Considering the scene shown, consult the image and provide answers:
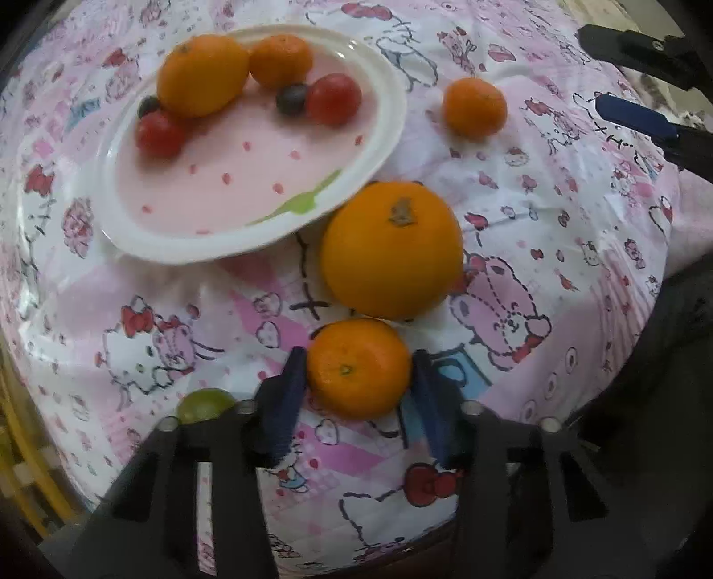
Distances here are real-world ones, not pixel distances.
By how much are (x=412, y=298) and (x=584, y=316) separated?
0.123 m

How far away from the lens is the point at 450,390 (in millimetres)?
86

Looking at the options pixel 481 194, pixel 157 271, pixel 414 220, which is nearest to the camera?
pixel 414 220

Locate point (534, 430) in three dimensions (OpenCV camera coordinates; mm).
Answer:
(55, 45, 63)

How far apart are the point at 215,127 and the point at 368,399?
0.582 ft

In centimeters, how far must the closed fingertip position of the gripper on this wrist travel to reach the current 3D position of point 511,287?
8.9

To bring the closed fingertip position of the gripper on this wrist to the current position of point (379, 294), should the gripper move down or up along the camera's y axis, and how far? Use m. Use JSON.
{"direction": "up", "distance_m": 0.032}

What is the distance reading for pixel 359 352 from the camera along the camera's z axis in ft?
0.329

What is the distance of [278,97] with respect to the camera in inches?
5.15

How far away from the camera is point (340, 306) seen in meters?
0.129

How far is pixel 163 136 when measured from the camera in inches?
4.39

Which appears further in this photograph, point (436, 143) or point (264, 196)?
point (436, 143)

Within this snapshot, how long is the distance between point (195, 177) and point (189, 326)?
0.085 m

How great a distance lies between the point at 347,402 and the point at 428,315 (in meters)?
0.058

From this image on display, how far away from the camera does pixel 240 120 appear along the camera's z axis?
0.140m

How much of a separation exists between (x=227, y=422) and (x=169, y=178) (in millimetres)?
141

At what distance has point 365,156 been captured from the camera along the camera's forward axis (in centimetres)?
12.0

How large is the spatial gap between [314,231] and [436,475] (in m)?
0.137

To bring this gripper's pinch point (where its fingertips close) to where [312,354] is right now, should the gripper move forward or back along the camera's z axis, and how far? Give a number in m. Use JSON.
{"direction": "back", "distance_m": 0.023}

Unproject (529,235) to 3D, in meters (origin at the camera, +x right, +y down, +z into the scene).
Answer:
(0.102, -0.030, 0.139)

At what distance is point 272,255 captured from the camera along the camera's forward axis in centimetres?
12.9

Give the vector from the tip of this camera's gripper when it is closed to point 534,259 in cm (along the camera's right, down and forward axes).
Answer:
(10.2, -5.0, 0.4)

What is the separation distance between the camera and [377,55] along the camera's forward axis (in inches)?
5.14

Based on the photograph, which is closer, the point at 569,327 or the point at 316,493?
the point at 316,493

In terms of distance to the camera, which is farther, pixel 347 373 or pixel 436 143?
pixel 436 143

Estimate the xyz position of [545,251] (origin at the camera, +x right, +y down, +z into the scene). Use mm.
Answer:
(112, -21, 135)

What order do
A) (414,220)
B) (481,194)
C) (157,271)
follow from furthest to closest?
(481,194)
(157,271)
(414,220)
